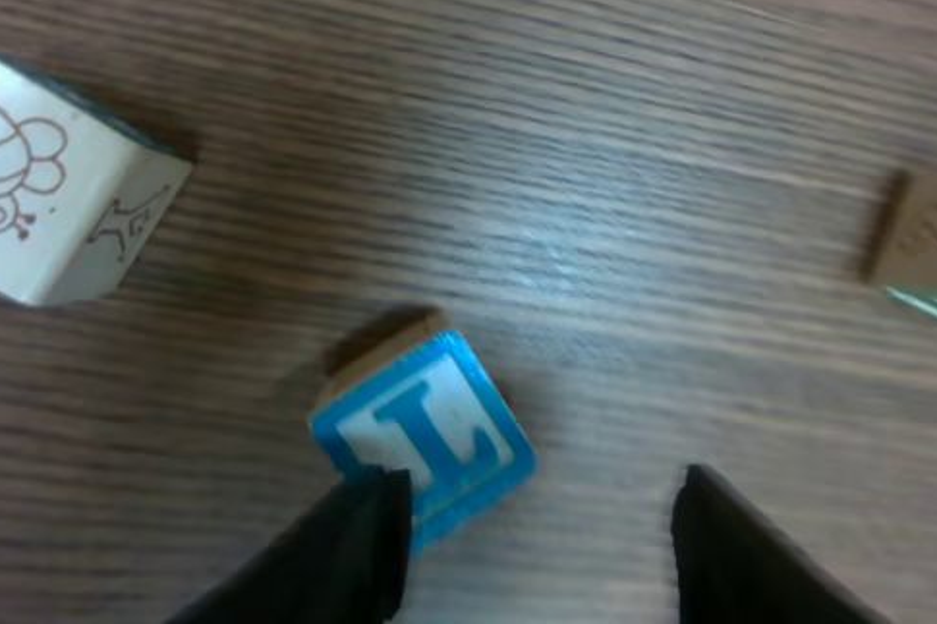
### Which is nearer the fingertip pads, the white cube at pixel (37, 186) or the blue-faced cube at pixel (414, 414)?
The blue-faced cube.

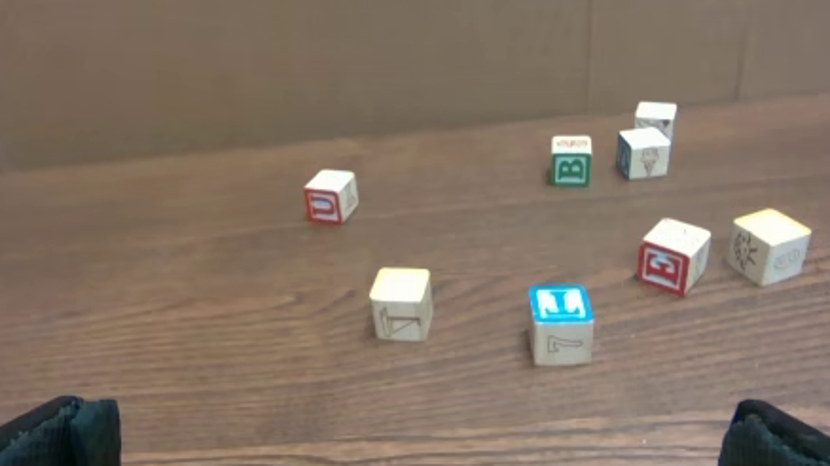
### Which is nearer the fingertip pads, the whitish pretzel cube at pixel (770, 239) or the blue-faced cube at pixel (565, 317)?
The blue-faced cube.

